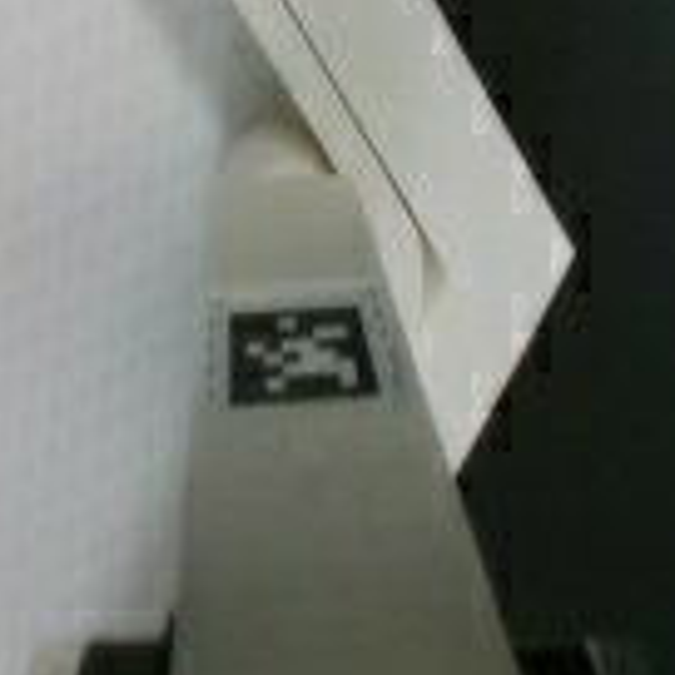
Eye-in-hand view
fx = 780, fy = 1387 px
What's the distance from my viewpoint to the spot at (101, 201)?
about 184 mm
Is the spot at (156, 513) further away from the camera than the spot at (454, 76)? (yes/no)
yes
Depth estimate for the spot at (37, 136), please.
about 178 mm
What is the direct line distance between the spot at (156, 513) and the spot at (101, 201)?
about 48 mm
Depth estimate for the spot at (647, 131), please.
about 204 mm
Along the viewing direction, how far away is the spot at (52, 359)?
about 188 mm
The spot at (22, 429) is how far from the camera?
about 190 mm
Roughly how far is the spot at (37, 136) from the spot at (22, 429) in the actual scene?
about 42 mm
